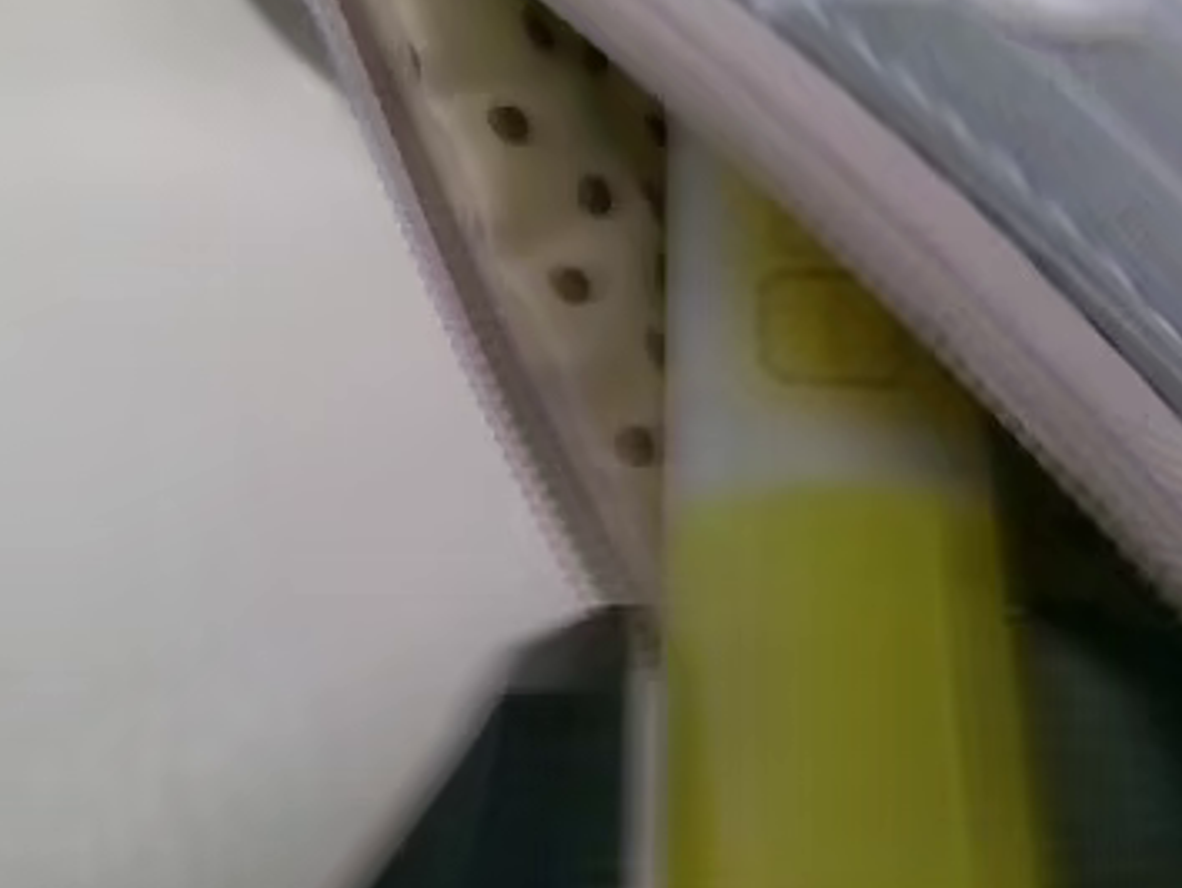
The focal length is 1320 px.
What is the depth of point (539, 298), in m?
0.113
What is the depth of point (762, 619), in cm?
9.1
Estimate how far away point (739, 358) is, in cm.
9.8
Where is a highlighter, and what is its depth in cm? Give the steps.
Position in the image: (843, 729)
Endpoints: (666, 585), (1006, 585)
Apparent size = 1006 - 666 = 340 px
True size ≈ 2.4 cm
Depth = focal length * true size / apparent size = 1320 * 2.4 / 340 = 9.3 cm
